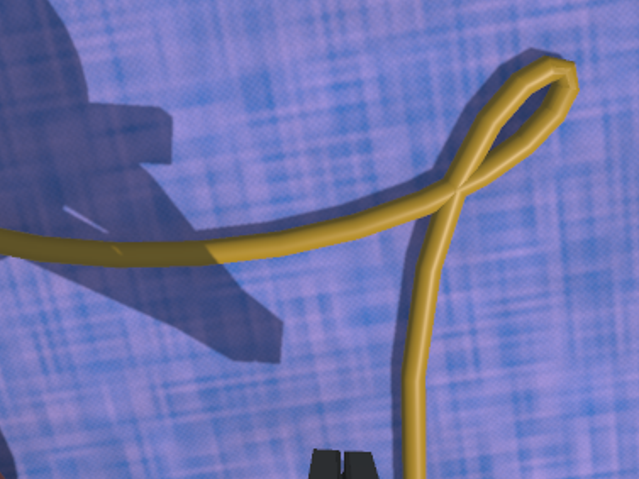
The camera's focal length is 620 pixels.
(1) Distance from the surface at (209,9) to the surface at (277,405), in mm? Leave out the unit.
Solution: 107
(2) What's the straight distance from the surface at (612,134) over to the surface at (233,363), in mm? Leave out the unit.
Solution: 116
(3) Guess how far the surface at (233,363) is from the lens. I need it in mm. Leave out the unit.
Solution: 172
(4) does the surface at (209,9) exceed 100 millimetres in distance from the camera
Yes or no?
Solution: Yes
